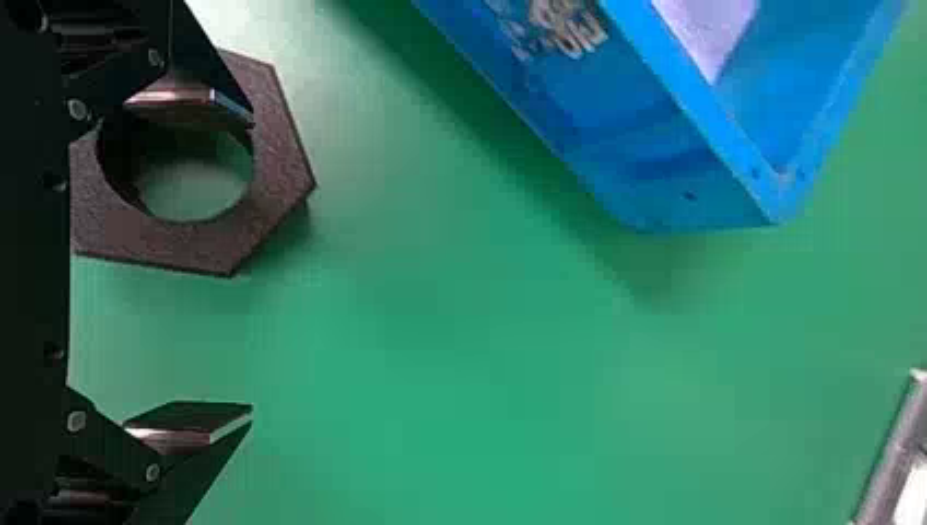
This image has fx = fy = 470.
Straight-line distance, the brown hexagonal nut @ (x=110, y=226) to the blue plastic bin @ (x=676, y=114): 24.7 centimeters.
